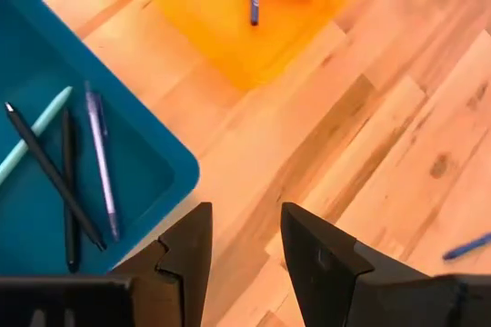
In the pointing direction, the distance still to close between the jaws and the blue pen @ (490, 236) is 8.7 inches.
Before approaching the blue pen @ (490, 236), the arm must first move 12.8 inches to the right and 6.1 inches down.
From the fingertips, the distance to the teal bin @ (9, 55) comes to 10.8 inches.
